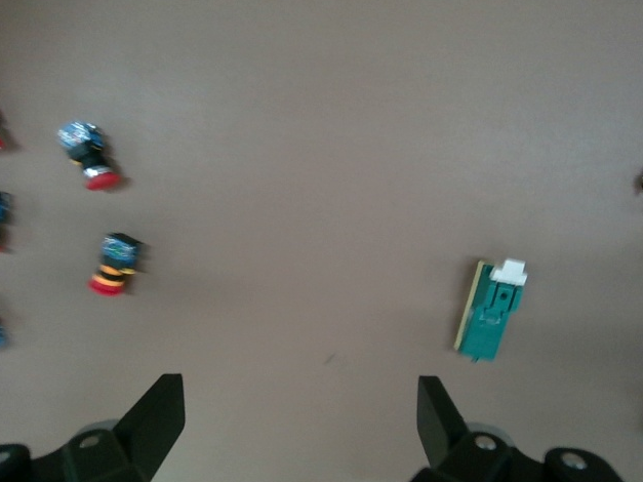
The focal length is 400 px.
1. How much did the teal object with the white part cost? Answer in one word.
Unknown
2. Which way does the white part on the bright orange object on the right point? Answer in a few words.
That object is teal, not orange; its white part points up.
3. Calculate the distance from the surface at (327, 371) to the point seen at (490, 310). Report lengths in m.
The estimated distance from the point seen at (490, 310) to the surface at (327, 371) is 0.227 m.
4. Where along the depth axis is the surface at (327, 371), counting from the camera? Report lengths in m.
Looking through the camera, the surface at (327, 371) is about 0.538 m away.
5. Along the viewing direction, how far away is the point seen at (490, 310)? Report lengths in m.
Seen from the camera, the point seen at (490, 310) lies at a depth of 0.480 m.
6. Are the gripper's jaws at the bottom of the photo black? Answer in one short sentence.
Yes, the jaws are black.
